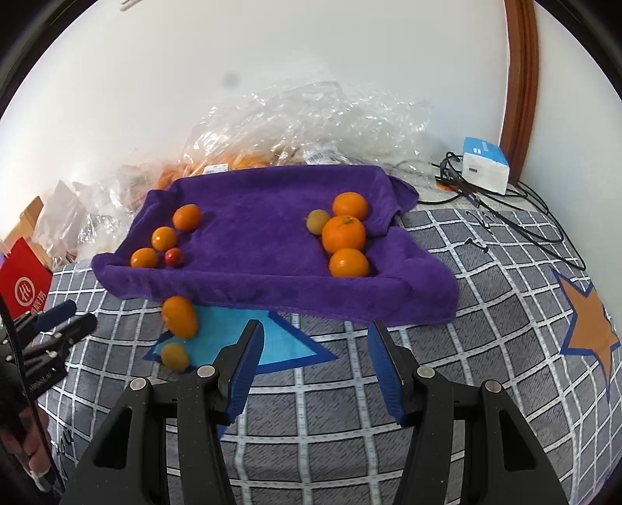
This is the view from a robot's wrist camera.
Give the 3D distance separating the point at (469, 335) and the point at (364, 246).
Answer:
Roughly 12.6 centimetres
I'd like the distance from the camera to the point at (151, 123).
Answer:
Roughly 36.2 centimetres
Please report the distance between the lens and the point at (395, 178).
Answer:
Roughly 30.3 centimetres
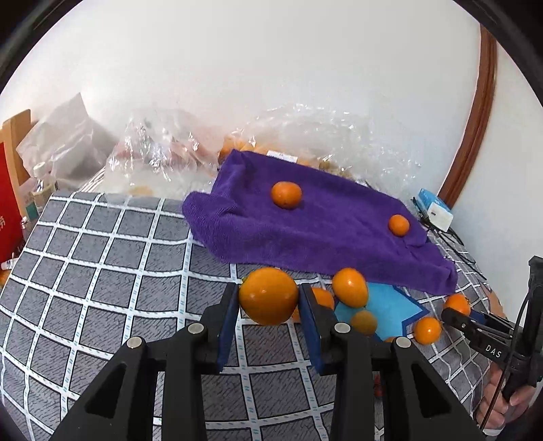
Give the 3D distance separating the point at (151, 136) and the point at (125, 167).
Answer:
Roughly 6.8 centimetres
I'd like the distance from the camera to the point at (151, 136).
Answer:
Roughly 25.2 centimetres
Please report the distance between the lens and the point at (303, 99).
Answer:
Roughly 39.0 centimetres
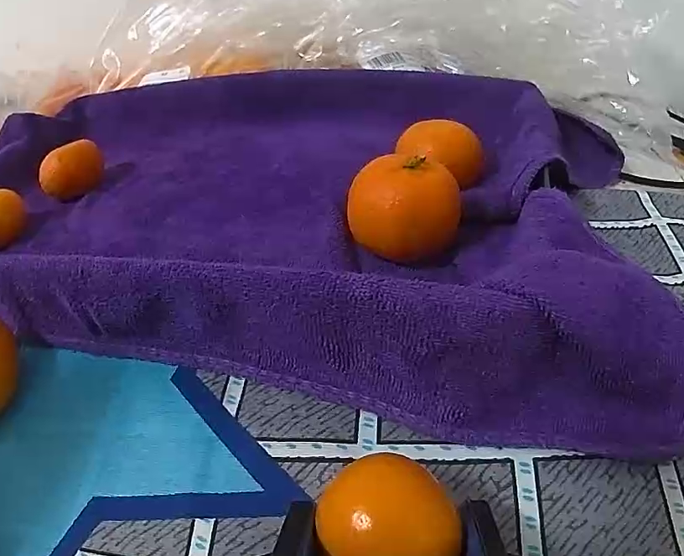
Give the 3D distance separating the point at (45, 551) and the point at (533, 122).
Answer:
Roughly 25.8 centimetres
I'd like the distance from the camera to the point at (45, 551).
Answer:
Roughly 11.5 centimetres
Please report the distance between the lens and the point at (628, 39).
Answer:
Roughly 31.3 centimetres
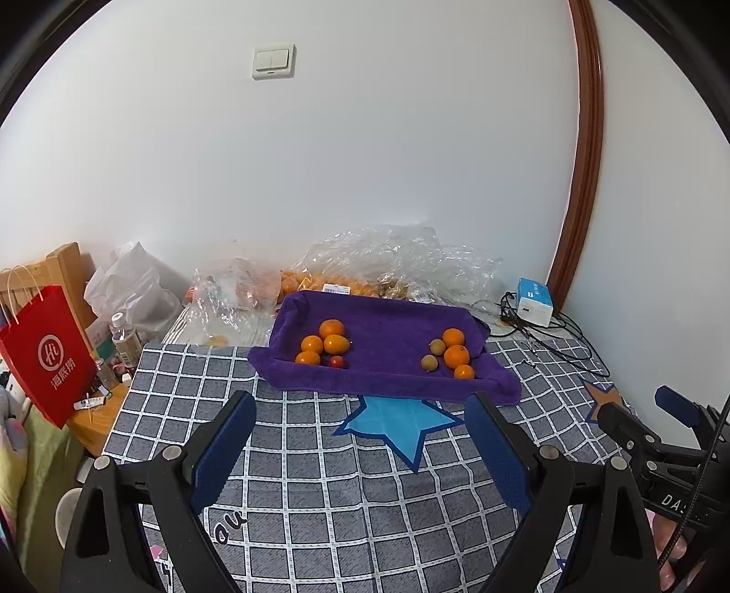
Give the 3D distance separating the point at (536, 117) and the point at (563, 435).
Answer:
Roughly 70.6 centimetres
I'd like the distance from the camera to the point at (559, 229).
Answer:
Roughly 62.7 centimetres
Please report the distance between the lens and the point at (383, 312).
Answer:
Roughly 53.3 centimetres
